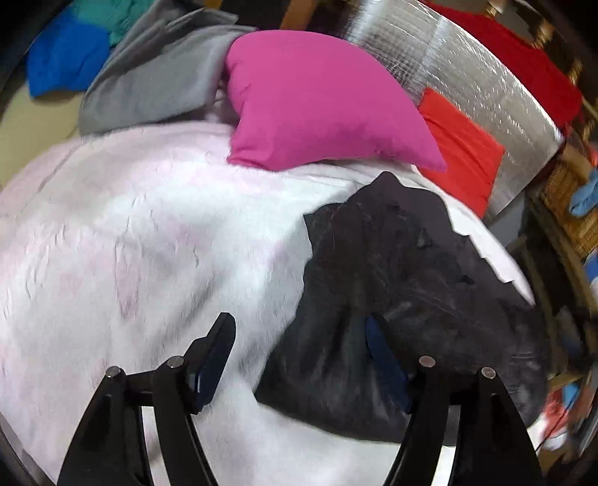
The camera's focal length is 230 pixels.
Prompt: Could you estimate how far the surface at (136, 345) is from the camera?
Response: Approximately 13.2 cm

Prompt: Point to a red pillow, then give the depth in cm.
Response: (460, 146), 57.9 cm

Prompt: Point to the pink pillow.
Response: (321, 101)

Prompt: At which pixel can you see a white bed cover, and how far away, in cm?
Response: (150, 243), 18.4 cm

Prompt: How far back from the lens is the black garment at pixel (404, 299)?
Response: Approximately 16.4 cm

